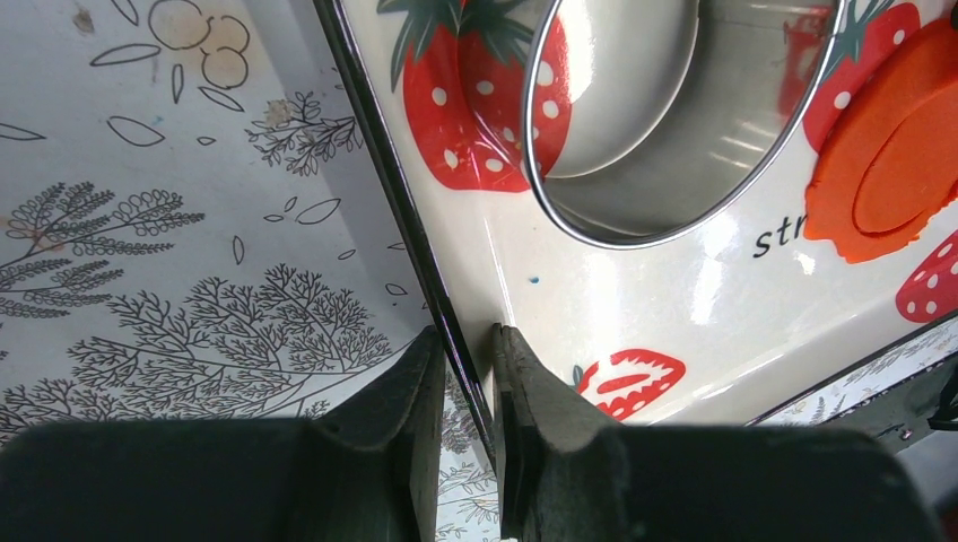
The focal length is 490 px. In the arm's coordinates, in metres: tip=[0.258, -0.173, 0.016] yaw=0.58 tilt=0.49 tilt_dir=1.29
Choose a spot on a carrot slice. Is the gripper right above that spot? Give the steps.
Carrot slice: at (886, 168)
Going straight down, the gripper lands at: (472, 333)
Offset right in the picture: about 0.166 m
Offset up in the picture: about 0.034 m
Picture right, in the arm's axes = (cos(yaw), sin(yaw)) = (cos(0.58), sin(0.58)) = (0.836, 0.548)
Picture up, in the arm's axes = (-sin(yaw), cos(yaw)) = (-0.548, 0.836)
Move = offset right * picture right + offset up * picture up = 0.166 * (0.836, 0.548) + 0.034 * (-0.548, 0.836) = (0.120, 0.119) m
Target = tip + move = (0.258, -0.173) + (0.120, 0.119) = (0.378, -0.054) m
Length of the move = sqrt(0.120^2 + 0.119^2) = 0.169 m
Lined up (within 0.02 m)? 0.169 >= 0.02, so no
